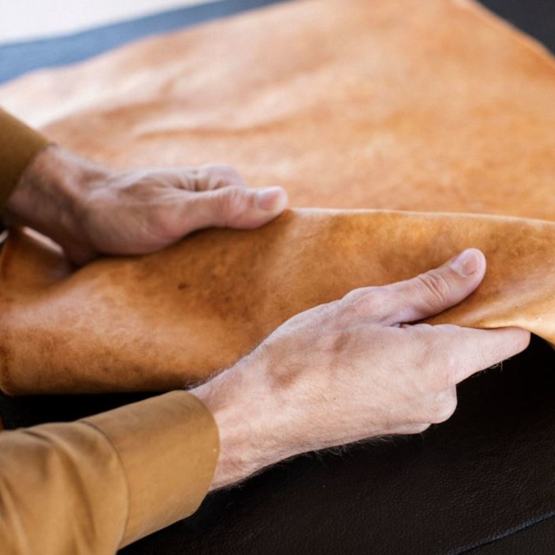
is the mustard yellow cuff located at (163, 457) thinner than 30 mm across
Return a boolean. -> false
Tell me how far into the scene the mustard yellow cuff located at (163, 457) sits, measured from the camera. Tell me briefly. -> The mustard yellow cuff located at (163, 457) is at a depth of 696 mm.
